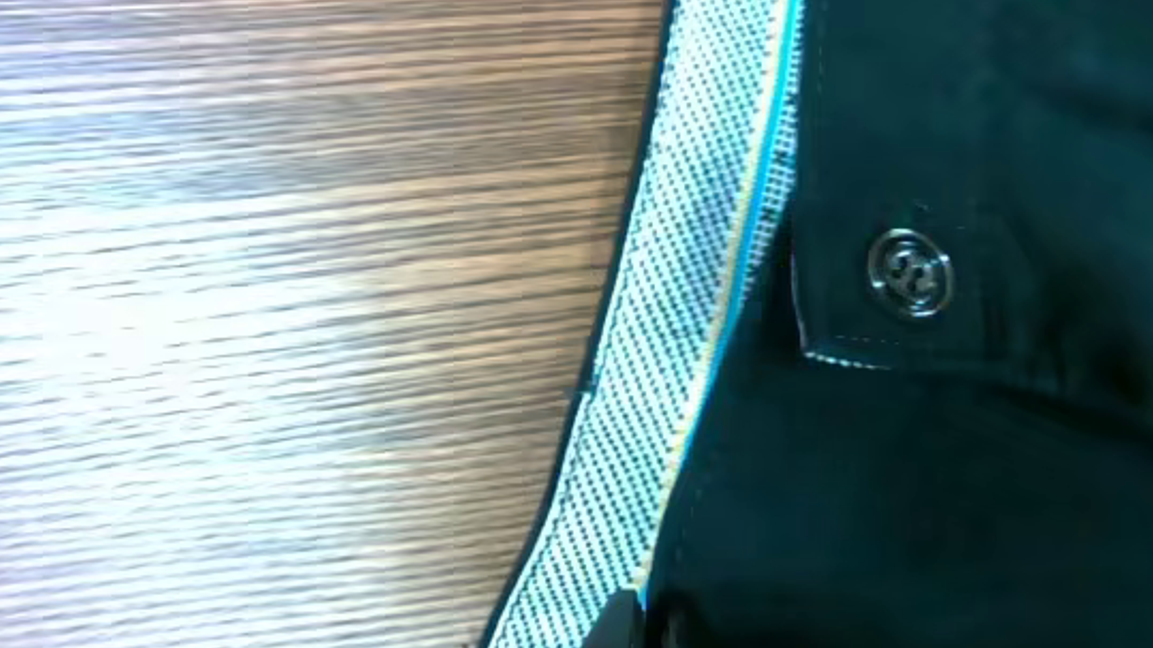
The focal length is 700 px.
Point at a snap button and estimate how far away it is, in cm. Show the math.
Location: (908, 261)
Edges: (910, 232), (910, 317)
Size in the image = 317 - 232 = 85 px
True size ≈ 1.5 cm
Distance from the camera = focal length · true size / size in the image = 700 · 1.5 / 85 = 12.4 cm
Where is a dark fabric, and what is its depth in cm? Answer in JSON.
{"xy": [997, 557], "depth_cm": 12.6}
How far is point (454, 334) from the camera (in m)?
0.116
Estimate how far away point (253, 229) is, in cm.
11.0
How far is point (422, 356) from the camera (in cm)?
11.6
